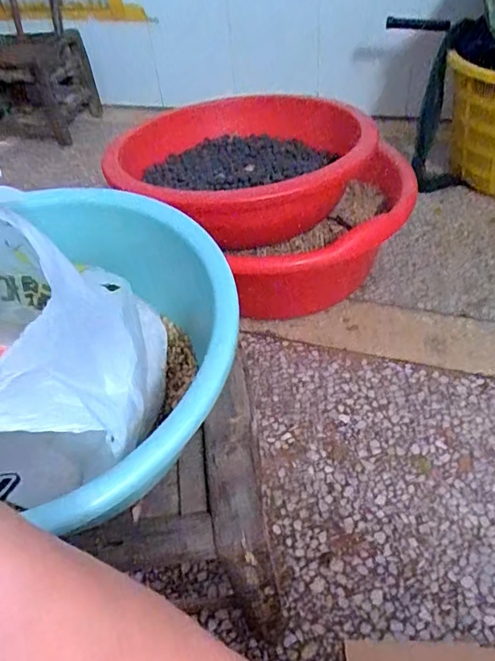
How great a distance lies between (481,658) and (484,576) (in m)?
0.290

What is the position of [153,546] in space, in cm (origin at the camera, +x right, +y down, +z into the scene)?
(-8.4, 19.3, 45.3)

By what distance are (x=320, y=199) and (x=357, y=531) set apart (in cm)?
53.4

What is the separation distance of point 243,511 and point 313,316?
0.645 meters

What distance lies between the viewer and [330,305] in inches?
41.88

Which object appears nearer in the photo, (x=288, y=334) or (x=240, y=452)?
(x=240, y=452)

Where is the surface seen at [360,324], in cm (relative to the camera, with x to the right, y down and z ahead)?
(23.1, -1.2, 103.6)

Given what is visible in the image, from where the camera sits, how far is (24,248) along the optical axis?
1.720 ft

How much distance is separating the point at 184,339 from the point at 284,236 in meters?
0.420

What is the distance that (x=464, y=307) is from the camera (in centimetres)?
103.6

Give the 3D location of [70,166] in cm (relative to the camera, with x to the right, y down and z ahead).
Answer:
(-28.7, -26.5, 82.3)

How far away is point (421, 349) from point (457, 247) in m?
0.329

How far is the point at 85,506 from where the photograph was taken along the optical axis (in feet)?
1.105

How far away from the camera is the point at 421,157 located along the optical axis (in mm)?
1359

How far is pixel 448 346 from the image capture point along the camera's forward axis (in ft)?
3.206

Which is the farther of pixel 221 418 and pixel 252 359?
pixel 252 359

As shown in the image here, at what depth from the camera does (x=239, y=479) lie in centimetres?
48.2

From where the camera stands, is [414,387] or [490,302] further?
[490,302]

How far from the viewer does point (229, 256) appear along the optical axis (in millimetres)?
892

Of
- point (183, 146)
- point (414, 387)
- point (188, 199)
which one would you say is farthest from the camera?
point (183, 146)

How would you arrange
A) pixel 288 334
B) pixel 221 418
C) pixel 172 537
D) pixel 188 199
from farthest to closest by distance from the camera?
pixel 288 334 > pixel 188 199 > pixel 221 418 > pixel 172 537

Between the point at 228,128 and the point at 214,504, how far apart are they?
3.115 feet

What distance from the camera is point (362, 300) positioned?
107.7 centimetres
